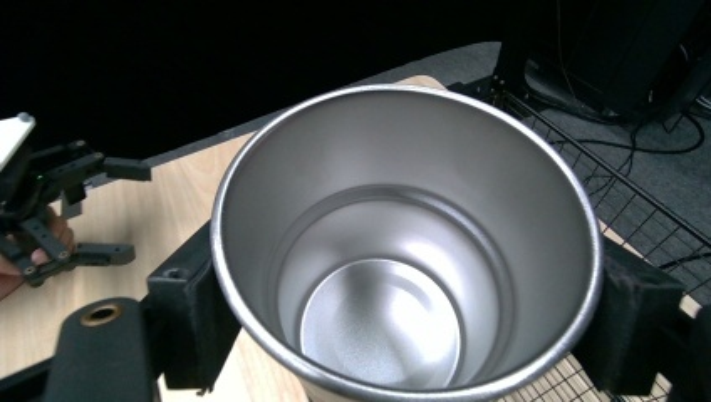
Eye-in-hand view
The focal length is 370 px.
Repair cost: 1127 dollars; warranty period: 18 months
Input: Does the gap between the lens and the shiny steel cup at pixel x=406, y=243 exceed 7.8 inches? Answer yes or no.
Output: No.
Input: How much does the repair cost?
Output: The repair costs 1127 dollars.
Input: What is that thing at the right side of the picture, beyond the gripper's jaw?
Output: It's a black wire mesh basket.
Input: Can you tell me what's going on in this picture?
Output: A black gripper holds an open, empty metal cup above a light wooden surface, with another black gripper off to the left and a wire basket to the right.
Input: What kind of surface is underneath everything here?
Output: A light wooden tabletop
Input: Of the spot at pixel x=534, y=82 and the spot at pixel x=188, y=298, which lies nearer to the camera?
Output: The spot at pixel x=188, y=298.
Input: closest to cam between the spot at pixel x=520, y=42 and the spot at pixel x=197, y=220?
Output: The spot at pixel x=197, y=220.
